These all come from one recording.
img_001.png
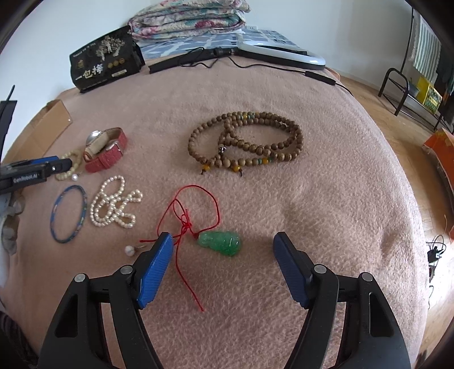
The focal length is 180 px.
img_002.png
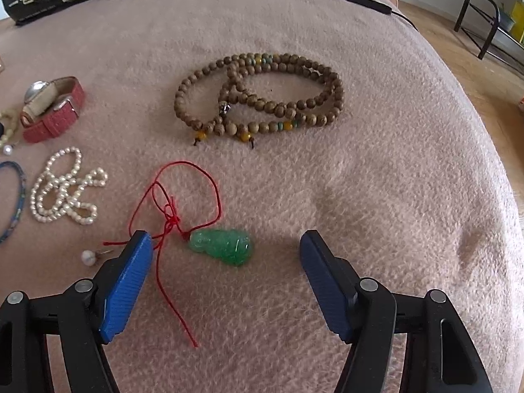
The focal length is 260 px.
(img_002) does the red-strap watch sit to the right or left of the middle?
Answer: left
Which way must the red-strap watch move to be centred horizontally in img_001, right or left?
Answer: right
